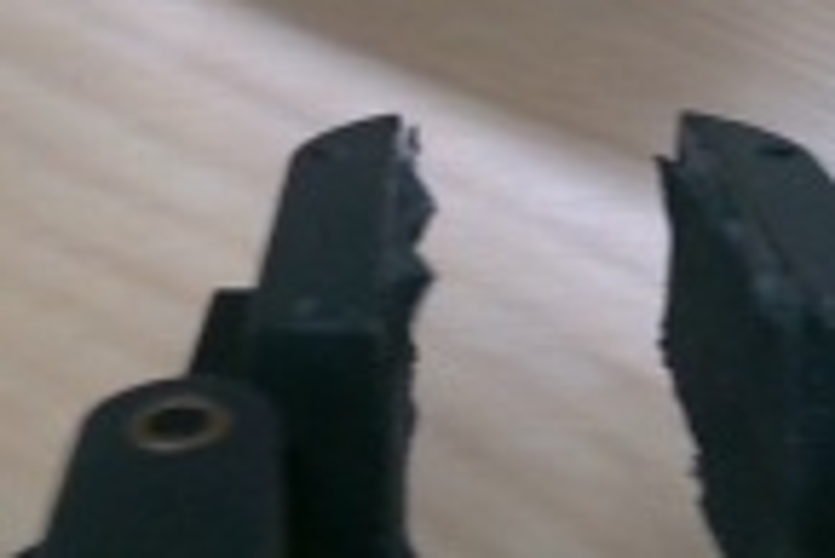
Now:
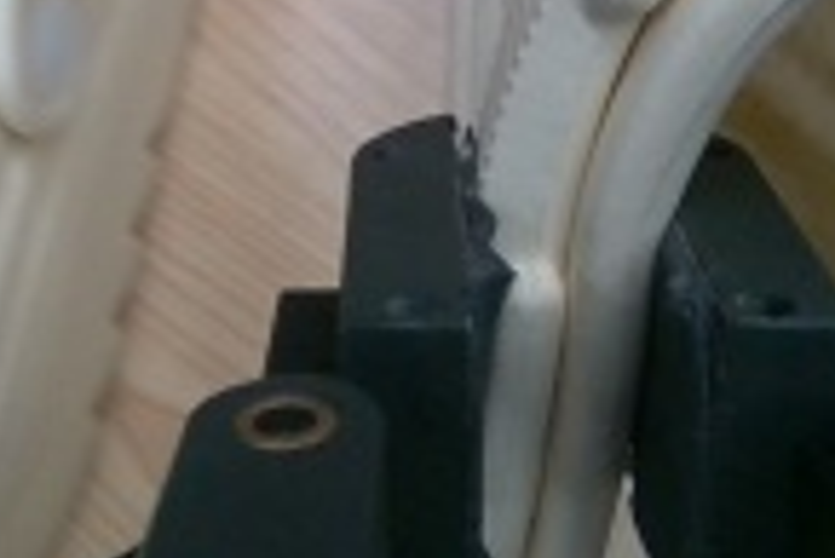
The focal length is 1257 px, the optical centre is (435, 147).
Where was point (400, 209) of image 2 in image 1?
on the gripper
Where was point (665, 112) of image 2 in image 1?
moved
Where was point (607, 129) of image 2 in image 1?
moved
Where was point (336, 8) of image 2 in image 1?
out of view
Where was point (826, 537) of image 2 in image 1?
on the gripper
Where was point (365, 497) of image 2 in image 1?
on the gripper
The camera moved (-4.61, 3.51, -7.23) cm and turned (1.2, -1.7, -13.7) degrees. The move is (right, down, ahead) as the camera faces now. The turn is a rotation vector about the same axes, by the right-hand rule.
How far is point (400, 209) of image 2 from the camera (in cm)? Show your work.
Match in image 1: it moves with the camera, so can't triangulate
Estimated depth ≈ 9.1 cm
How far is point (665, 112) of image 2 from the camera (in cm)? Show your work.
Match in image 1: it moved, so can't triangulate
Estimated depth ≈ 8.6 cm
